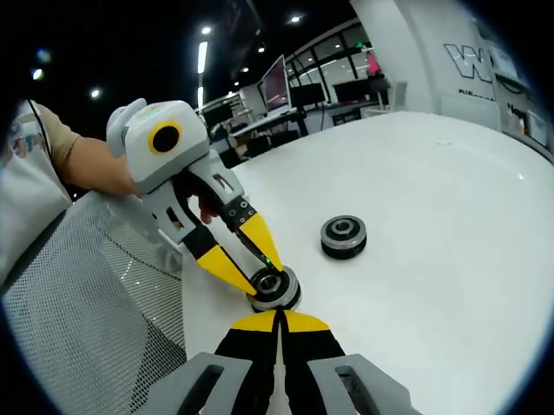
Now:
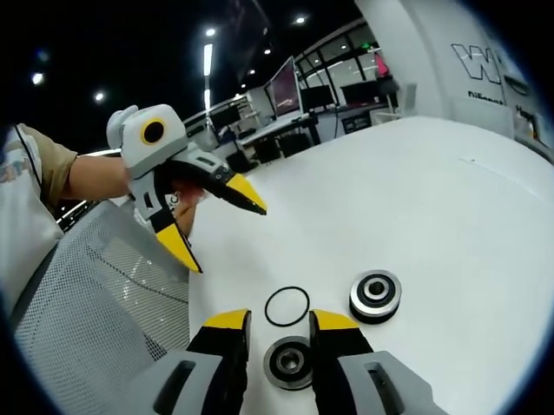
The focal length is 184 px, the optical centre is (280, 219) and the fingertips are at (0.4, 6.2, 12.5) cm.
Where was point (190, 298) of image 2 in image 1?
[184, 278]
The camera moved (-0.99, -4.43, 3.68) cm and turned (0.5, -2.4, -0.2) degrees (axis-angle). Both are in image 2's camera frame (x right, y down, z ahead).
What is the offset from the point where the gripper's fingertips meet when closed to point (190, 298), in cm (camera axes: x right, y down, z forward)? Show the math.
In image 1: (184, 278)
Lens distortion: too large to triangulate
Depth by eye ≈ 20.4 cm
Right of the camera ≈ -11.7 cm
Down from the camera ≈ 10.3 cm
From the fingertips = (right, down, depth) - fingertips = (-11.7, 10.3, 20.4) - (0.4, 6.2, 12.5) = (-12.1, 4.1, 7.9) cm
Would closing now pinch that exact spot? no
